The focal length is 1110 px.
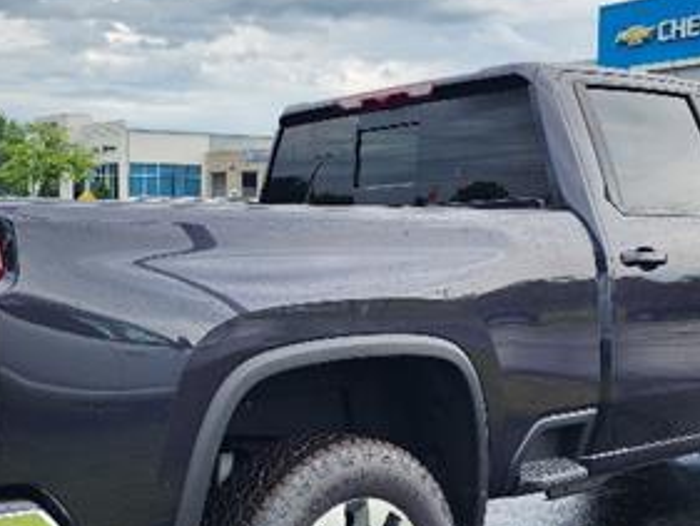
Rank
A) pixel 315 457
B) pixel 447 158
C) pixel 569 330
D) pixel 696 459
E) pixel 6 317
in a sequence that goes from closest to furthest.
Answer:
pixel 6 317 → pixel 315 457 → pixel 569 330 → pixel 447 158 → pixel 696 459

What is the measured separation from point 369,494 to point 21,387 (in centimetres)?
104

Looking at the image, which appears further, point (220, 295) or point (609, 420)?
point (609, 420)

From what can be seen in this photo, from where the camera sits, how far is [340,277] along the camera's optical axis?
3.02 metres

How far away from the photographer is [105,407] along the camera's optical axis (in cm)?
254

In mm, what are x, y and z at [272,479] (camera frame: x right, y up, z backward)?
(-202, -568, -2899)

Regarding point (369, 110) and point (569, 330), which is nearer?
point (569, 330)

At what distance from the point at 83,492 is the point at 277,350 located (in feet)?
2.01

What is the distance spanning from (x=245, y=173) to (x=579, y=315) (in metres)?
73.1

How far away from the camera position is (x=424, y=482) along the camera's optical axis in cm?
313

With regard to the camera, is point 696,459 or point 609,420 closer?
point 609,420

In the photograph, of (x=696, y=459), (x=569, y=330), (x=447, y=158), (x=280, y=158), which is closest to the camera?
(x=569, y=330)

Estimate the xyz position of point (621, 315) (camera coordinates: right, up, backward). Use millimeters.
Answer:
(921, -178, -3764)

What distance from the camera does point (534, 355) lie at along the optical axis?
3.48 metres

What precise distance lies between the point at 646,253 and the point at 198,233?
1.79 metres

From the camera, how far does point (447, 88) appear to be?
4.22 metres

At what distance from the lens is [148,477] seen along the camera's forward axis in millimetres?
2632

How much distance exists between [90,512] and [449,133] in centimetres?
221

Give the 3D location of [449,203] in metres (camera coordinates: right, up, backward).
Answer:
(0.37, 0.22, -4.17)

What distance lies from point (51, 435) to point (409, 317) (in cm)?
110

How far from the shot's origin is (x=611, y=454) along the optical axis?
385 centimetres

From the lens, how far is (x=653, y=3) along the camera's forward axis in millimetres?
43252

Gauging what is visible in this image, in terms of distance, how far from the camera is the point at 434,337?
10.5 feet
